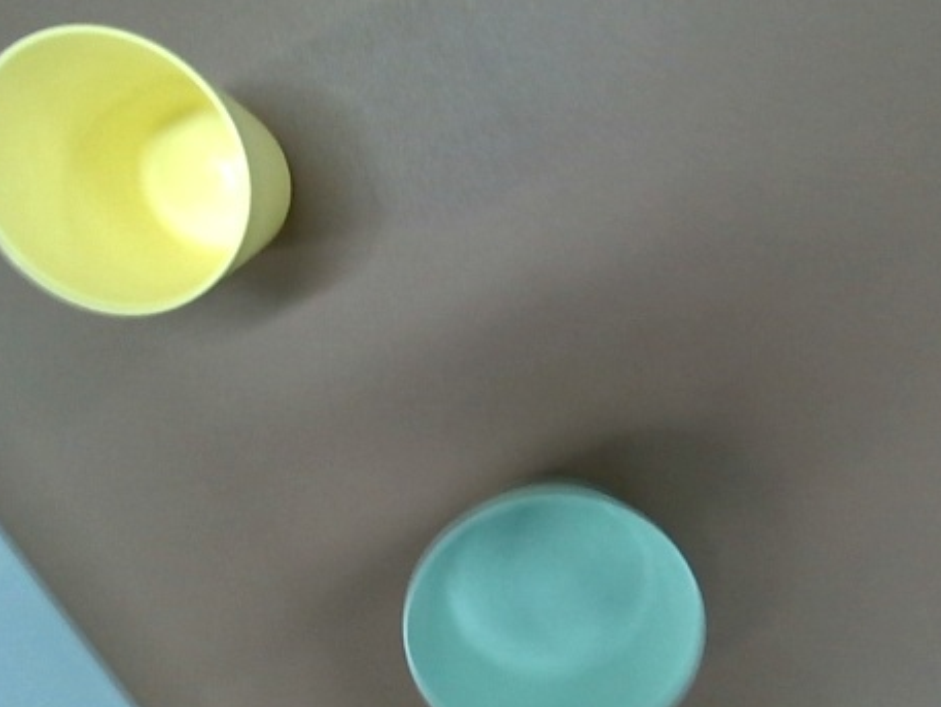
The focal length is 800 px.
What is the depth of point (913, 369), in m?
0.335
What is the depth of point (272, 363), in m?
0.320
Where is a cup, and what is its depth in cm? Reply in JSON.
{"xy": [122, 180], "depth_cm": 27.0}
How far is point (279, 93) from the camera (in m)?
0.288
